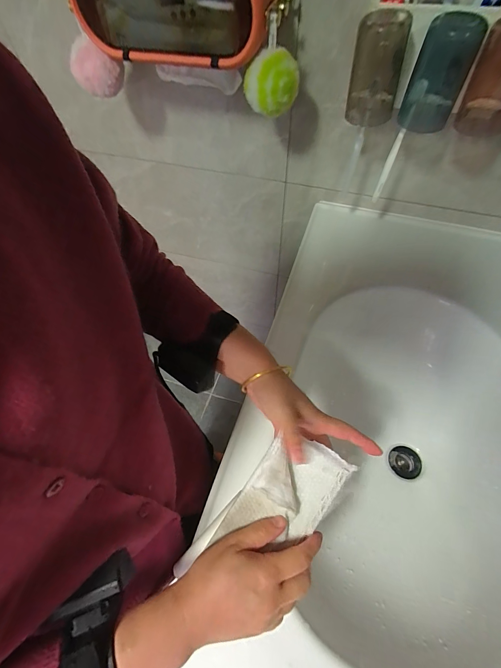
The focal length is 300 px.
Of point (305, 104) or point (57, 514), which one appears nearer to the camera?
point (57, 514)

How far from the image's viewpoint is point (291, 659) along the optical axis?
303mm

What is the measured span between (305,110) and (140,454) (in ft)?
2.041

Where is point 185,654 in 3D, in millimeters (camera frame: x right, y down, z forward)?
(-51, 251, 232)

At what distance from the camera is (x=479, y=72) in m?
0.415

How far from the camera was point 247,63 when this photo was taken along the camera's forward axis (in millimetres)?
441

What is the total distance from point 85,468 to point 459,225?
2.556ft

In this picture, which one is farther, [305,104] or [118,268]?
[305,104]

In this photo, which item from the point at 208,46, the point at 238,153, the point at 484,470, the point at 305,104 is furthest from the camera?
the point at 238,153

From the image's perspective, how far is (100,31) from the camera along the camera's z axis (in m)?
0.467

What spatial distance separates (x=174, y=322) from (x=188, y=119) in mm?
540

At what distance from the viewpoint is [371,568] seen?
0.444 metres

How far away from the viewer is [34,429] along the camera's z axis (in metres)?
0.163

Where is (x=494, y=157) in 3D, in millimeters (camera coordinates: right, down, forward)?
(431, -311, 542)

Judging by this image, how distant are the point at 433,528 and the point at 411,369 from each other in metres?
0.271

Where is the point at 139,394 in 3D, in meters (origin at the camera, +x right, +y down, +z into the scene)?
(-0.101, 0.055, 0.274)

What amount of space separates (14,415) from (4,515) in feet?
0.163

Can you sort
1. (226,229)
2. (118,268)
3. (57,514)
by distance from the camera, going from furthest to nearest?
1. (226,229)
2. (118,268)
3. (57,514)

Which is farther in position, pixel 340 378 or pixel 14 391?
pixel 340 378

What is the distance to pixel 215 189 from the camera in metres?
0.768

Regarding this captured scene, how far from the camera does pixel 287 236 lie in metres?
0.832

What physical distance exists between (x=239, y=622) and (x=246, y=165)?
0.768 meters

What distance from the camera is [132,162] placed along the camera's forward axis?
803mm
